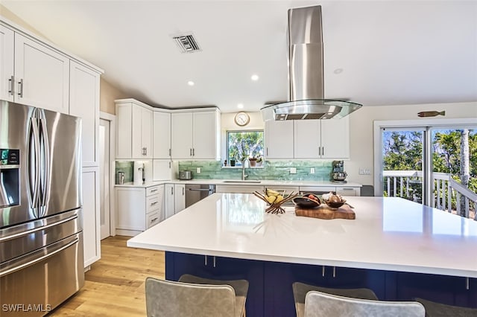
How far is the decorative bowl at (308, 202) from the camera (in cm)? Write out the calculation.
Endpoints: (293, 201), (320, 204)
Actual size ≈ 22.3 cm
Apparent size = √((320 - 293)² + (204 - 201)²) = 27 px
Focal length ≈ 220 px
Distance = focal length × actual size / apparent size = 220 × 22.3 / 27 = 181.7 cm
